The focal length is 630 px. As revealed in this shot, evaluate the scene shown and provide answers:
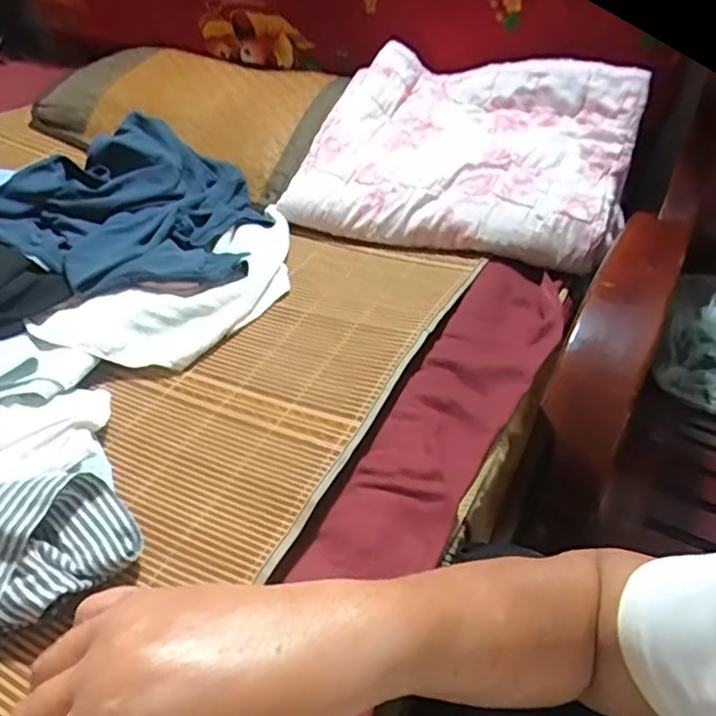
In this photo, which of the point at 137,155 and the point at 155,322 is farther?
the point at 137,155

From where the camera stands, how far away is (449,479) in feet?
1.857

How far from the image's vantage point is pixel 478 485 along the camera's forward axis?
1.909 feet

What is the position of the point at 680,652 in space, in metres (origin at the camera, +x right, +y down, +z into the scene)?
(0.155, 0.141, 0.304)

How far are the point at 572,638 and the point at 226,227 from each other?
0.678 m

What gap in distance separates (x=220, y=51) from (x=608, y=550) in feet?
3.886

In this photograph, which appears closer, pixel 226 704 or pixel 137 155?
pixel 226 704

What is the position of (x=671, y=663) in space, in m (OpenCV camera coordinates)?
(0.152, 0.148, 0.306)

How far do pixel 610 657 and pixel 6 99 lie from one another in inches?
54.35

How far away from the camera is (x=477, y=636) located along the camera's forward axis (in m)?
0.293

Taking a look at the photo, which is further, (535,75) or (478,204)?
(535,75)

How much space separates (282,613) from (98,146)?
95.3 centimetres

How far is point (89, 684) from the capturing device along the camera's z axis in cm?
21.8

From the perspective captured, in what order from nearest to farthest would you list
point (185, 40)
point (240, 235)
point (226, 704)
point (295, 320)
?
point (226, 704), point (295, 320), point (240, 235), point (185, 40)

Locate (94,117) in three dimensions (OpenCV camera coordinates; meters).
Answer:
(-0.467, -0.426, 1.121)

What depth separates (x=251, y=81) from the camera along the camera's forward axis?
1.078 m

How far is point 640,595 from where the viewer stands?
326 mm

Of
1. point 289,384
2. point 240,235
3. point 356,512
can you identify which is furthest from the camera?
point 240,235

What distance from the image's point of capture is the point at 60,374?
0.648 meters

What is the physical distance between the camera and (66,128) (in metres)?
1.124

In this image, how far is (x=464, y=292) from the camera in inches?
29.41

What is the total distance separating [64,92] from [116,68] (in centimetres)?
10.3

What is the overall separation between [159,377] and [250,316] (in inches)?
5.04
